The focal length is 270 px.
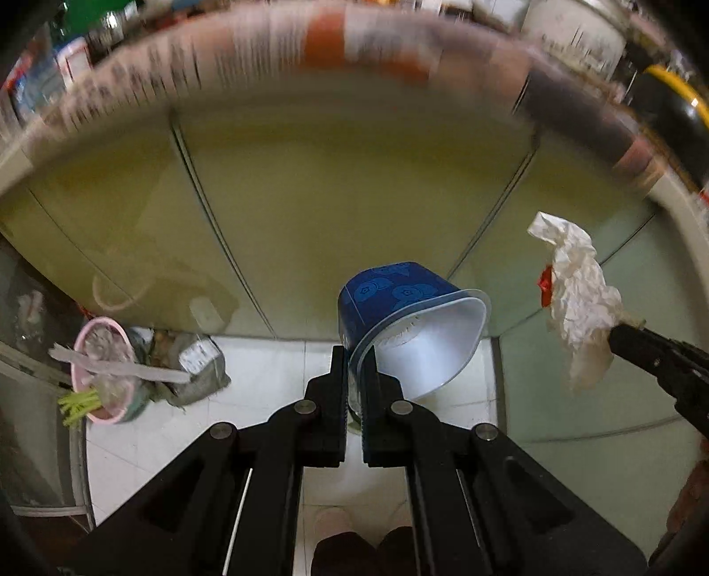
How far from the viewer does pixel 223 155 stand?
203mm

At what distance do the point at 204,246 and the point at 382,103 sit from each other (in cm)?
29.0

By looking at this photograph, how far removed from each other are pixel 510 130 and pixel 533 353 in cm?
61.4

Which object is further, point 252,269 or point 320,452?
point 252,269

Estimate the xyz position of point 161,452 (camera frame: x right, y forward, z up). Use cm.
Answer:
(-58.0, 54.4, -49.8)

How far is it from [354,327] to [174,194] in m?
0.26

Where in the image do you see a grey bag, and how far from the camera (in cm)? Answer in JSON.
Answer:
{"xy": [195, 368], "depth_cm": 62.8}

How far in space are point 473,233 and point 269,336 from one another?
594 mm

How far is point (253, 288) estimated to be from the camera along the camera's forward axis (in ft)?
1.47

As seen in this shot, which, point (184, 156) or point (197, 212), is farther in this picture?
point (197, 212)

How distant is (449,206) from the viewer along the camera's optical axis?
27.5cm

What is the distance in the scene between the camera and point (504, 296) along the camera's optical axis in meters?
0.50

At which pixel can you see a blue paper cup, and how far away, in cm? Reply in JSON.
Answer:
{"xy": [407, 310], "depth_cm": 11.1}

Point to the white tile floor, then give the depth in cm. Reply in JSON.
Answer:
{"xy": [266, 368], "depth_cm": 71.3}

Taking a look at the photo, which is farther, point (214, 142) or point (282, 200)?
point (282, 200)

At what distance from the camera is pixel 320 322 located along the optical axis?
61.2 centimetres

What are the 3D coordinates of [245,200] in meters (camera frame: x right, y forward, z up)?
(-0.115, 0.259, 0.090)

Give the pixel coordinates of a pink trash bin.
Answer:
[103,371]

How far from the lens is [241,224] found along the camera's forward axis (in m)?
0.29

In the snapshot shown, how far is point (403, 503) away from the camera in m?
0.56

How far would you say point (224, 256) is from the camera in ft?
1.17
